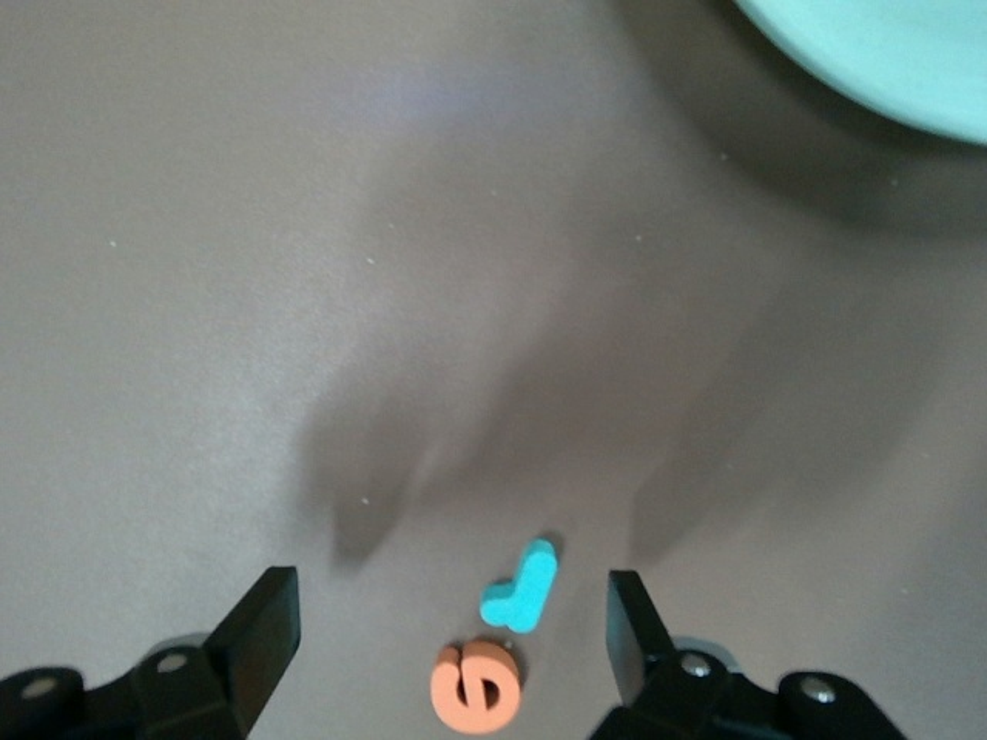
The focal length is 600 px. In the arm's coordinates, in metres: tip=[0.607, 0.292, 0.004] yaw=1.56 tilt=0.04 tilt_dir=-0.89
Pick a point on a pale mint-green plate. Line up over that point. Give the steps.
Pale mint-green plate: pixel (910, 57)
Where the gripper would land: (460, 575)
Gap right in the picture ≈ 0.108 m
Gap up in the picture ≈ 0.134 m
Picture right, in the arm's axes = (cos(yaw), sin(yaw)) = (cos(1.56), sin(1.56)) = (0.011, 1.000)
Picture up, in the arm's axes = (-sin(yaw), cos(yaw)) = (-1.000, 0.011)
Move = gap right × picture right + gap up × picture up = 0.108 × (0.011, 1.000) + 0.134 × (-1.000, 0.011) = (-0.133, 0.109) m
Target = tip + move = (0.607, 0.292) + (-0.133, 0.109) = (0.474, 0.401) m
Distance to move = √((-0.133)² + 0.109²) = 0.172 m
Lined up already (within 0.02 m)? 0.172 ≥ 0.02, so no
